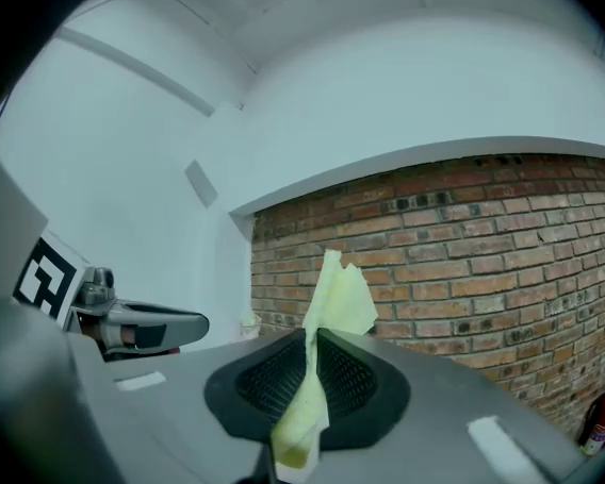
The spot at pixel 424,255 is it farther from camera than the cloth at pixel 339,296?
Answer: yes
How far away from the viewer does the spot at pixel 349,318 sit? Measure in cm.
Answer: approximately 11.3 centimetres
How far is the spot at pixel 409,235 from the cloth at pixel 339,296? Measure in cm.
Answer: approximately 47.3 centimetres
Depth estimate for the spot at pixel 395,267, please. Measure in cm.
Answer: approximately 46.2 centimetres
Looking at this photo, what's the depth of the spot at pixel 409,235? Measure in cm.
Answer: approximately 45.7 centimetres
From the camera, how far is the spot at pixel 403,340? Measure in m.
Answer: approximately 0.392 metres
